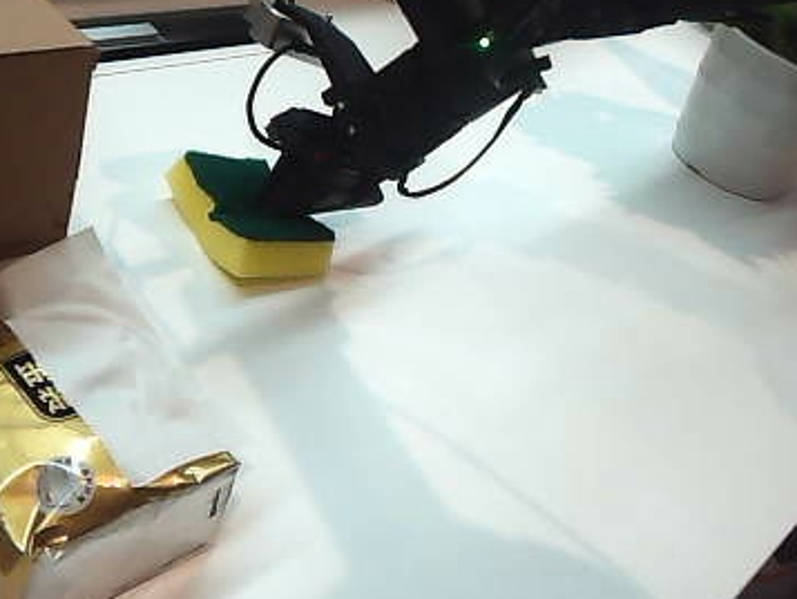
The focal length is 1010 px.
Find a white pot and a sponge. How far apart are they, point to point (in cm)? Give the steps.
White pot: pixel (753, 128), depth: about 89.2 cm
Sponge: pixel (253, 244), depth: about 59.7 cm
Offset across the image: about 43.1 cm
Depth offset = 89.2 - 59.7 = 29.5 cm
Total distance = sqrt(offset across the image^2 + depth offset^2) = sqrt(43.1^2 + 29.5^2) = 52.2 cm
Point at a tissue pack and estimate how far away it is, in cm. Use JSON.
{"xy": [25, 492], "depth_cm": 37.9}
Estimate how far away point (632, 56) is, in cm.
116.6
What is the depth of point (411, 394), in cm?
58.2
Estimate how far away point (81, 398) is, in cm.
41.5
